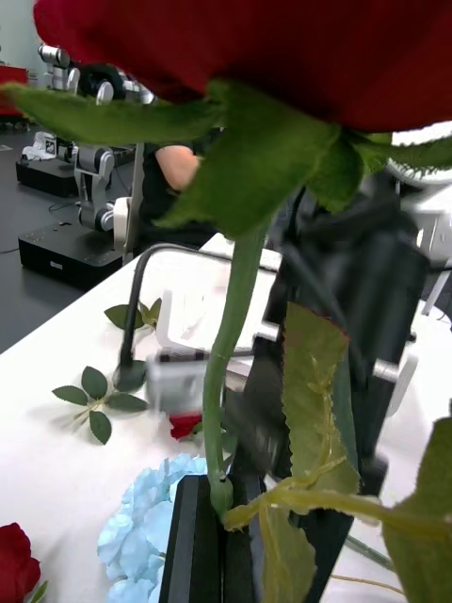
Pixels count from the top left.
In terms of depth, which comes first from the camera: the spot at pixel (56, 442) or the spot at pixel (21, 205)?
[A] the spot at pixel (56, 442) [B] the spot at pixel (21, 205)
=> [A] the spot at pixel (56, 442)
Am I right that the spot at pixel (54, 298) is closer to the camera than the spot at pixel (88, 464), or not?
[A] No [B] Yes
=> [A] No
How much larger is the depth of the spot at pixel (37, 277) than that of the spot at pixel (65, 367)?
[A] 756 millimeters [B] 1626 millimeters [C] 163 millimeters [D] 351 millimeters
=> [B] 1626 millimeters
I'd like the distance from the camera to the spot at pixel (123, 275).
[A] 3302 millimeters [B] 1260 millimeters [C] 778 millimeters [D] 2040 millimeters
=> [C] 778 millimeters
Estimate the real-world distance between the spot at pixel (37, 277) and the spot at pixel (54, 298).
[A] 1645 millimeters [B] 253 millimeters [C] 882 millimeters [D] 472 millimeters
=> [B] 253 millimeters
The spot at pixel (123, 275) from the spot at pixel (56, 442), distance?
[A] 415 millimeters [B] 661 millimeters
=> [A] 415 millimeters
